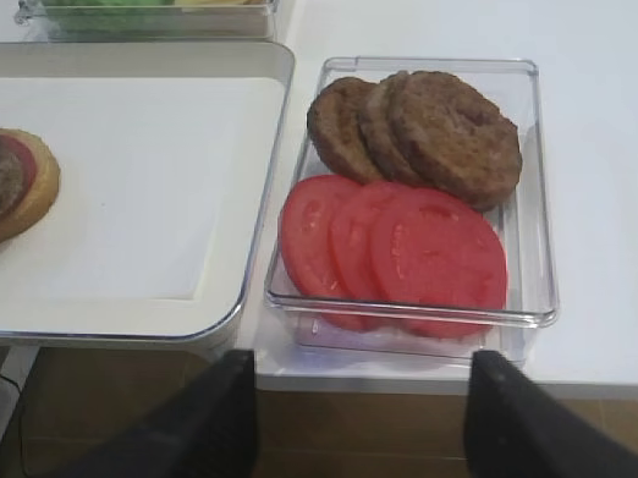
Q: What's the horizontal offset of the red slice at pixel 438,256 from the tool tip in this view in centimetres?
A: The horizontal offset in the image from the tool tip to the red slice at pixel 438,256 is 4.0cm to the right.
Q: How far forward, along the gripper's axis, is the red slice at pixel 438,256 from the tips of the jaws in centimetres?
A: The along-axis distance from the fingertips to the red slice at pixel 438,256 works out to 18.6cm.
Q: how far r the fingers from the tan bun at pixel 36,203
Answer in centimetres.
A: The tan bun at pixel 36,203 is located 31.9cm from the end effector's fingertips.
Q: What lateral offset do the fingertips have to make up to be aligned with the brown patty at pixel 454,136 in centimetres?
A: The horizontal offset in the image from the tool tip to the brown patty at pixel 454,136 is 5.3cm to the right.
